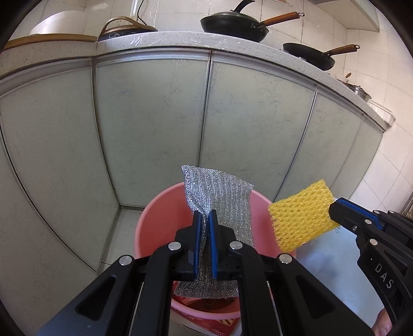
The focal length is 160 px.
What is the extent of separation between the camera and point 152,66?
370 mm

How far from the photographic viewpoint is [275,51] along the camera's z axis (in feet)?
1.110

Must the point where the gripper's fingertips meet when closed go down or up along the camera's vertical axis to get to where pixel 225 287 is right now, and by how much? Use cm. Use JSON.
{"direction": "down", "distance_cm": 5.5}

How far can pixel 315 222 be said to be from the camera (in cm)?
13.0

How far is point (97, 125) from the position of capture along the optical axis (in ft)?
1.497

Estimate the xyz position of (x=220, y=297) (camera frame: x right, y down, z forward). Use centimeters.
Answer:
(1.2, 9.7, 10.0)

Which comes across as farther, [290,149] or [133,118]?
[290,149]

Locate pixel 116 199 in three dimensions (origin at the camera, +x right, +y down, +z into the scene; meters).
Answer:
(-0.431, 0.115, 0.679)

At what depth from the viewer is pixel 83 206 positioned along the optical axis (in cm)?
40.8

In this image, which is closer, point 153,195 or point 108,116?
point 108,116

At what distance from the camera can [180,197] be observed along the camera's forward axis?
0.274m

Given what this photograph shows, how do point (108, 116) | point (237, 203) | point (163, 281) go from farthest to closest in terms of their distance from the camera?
point (108, 116) → point (237, 203) → point (163, 281)

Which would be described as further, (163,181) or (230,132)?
(163,181)

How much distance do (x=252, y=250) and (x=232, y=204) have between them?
0.256 feet

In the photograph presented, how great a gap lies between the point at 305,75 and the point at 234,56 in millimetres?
264

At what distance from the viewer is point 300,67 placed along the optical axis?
0.362m

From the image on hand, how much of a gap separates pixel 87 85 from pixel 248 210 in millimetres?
551

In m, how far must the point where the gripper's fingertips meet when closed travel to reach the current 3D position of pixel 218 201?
0.023

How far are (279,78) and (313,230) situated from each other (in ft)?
1.581

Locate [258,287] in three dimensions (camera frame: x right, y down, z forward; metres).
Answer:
(0.021, 0.045, 0.050)

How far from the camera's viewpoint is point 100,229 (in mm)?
516

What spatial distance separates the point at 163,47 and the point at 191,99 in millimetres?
192

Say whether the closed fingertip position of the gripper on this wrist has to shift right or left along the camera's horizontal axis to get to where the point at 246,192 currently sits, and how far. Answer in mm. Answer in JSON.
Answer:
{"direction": "right", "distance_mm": 44}

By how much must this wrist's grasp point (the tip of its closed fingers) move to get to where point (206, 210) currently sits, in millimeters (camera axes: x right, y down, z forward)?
(1, -4, 4)

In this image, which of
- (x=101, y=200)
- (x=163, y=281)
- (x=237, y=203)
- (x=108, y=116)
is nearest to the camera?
(x=163, y=281)

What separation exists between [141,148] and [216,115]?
28.8 cm

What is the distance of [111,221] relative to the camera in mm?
626
